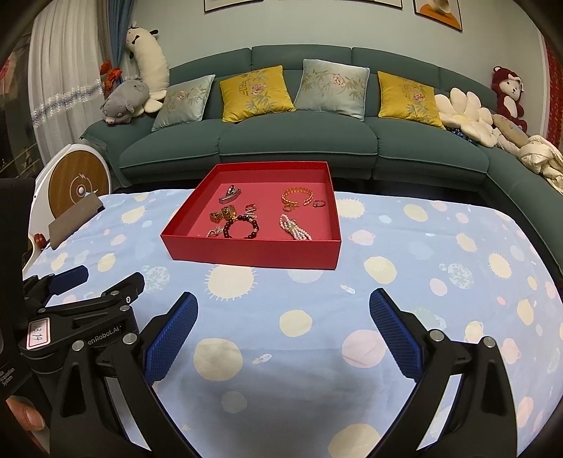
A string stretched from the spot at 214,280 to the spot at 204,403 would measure 15.8 centimeters.
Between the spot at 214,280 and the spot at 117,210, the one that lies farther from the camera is the spot at 117,210.
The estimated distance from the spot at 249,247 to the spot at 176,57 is 196.1 centimeters.
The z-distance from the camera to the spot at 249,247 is 26.0 centimeters.
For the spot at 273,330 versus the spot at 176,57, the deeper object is the spot at 176,57.
